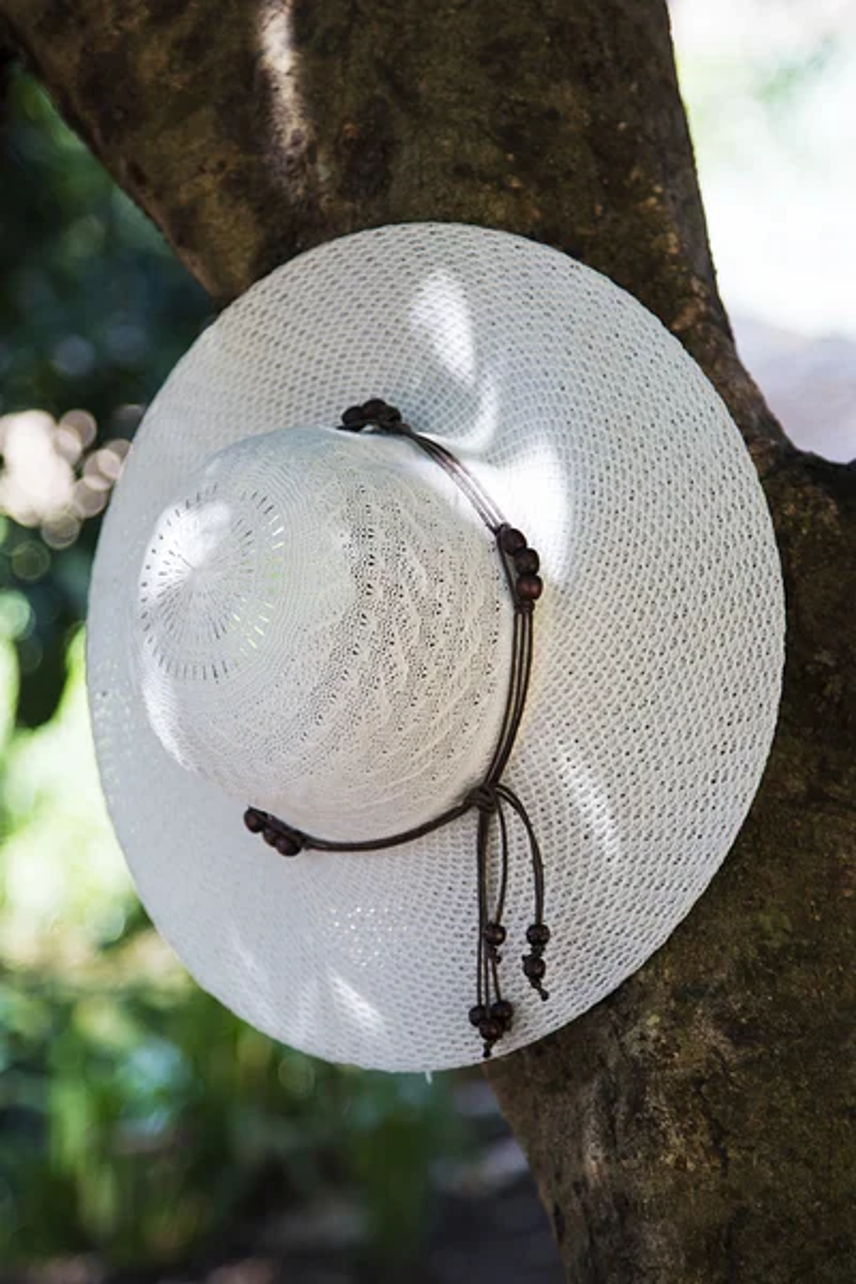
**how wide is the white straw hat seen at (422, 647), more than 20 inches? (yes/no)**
no

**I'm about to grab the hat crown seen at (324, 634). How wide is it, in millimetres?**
188 millimetres

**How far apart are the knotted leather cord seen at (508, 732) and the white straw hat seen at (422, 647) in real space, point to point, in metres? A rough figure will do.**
0.08 metres

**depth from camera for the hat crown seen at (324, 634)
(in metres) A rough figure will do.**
1.03 metres

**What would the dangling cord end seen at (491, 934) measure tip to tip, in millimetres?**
129 millimetres

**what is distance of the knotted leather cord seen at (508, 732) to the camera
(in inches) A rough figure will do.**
44 inches

